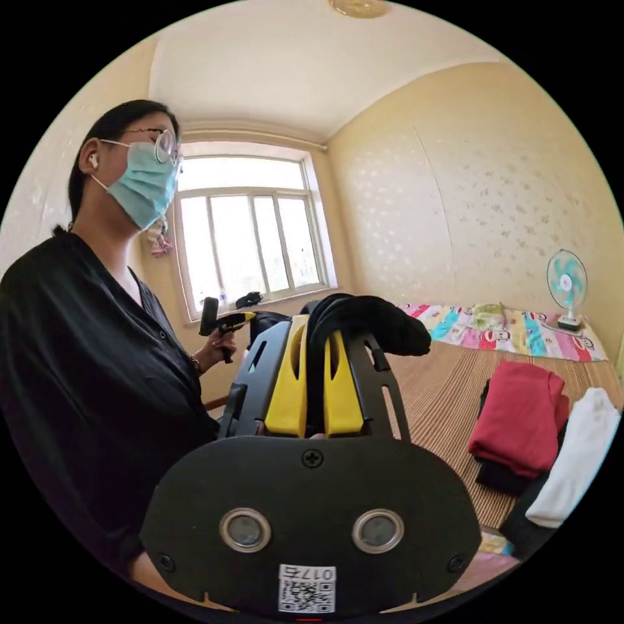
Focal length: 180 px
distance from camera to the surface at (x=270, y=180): 1.8 m
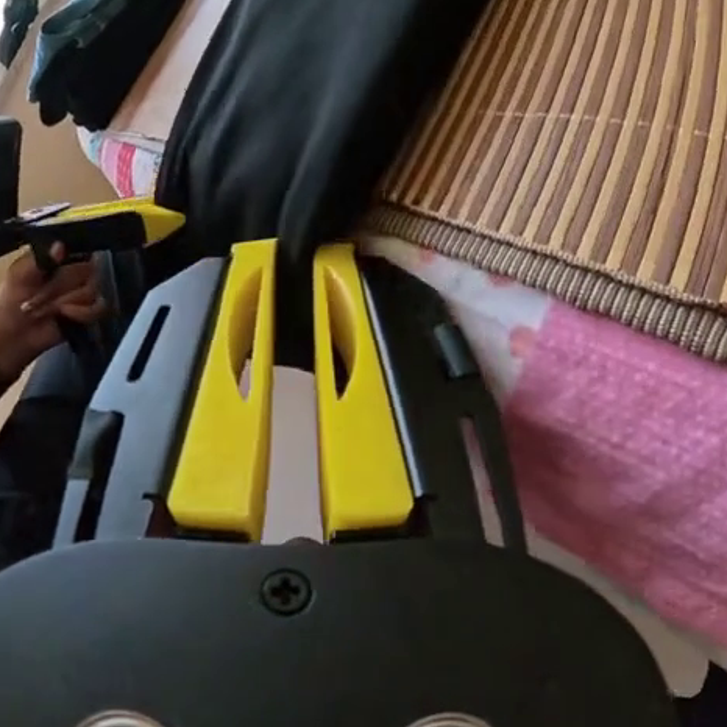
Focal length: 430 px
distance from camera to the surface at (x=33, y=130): 1.0 m
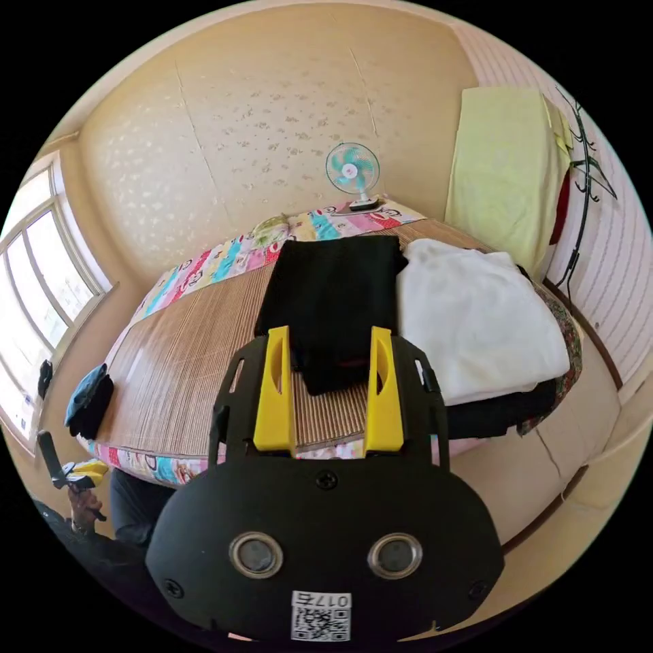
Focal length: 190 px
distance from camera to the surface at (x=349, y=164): 0.9 m
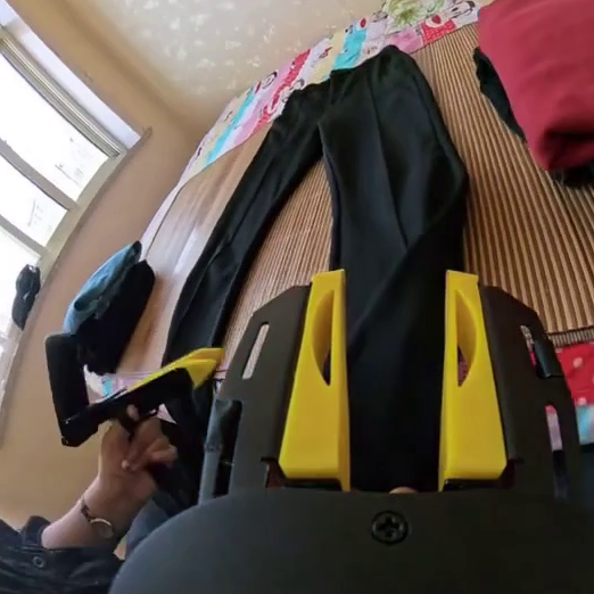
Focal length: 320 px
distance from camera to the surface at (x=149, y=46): 1.4 m
